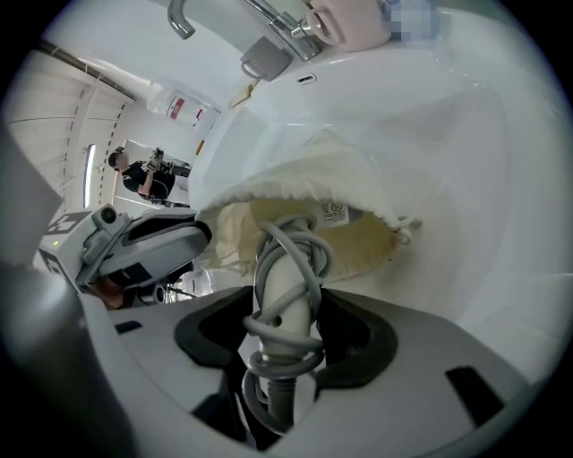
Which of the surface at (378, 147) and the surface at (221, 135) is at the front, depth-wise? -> The surface at (378, 147).
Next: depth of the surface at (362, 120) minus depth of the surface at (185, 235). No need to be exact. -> 11 centimeters.
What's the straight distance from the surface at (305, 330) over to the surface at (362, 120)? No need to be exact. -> 32 centimeters.
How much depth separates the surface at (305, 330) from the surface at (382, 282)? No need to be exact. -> 8 centimeters.
